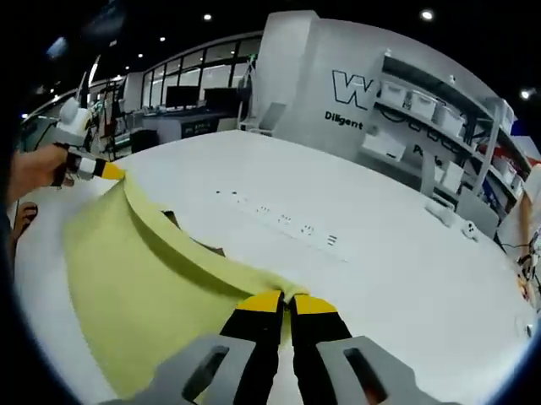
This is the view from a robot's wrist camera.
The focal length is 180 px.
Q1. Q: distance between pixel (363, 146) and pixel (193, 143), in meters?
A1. 1.55

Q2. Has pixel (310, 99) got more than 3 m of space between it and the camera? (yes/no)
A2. no

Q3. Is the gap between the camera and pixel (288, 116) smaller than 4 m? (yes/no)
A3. yes

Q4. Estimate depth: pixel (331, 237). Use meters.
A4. 0.28

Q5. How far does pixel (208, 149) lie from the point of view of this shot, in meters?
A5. 0.56

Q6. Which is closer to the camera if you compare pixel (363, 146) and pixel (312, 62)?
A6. pixel (363, 146)

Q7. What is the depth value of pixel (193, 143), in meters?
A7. 0.61

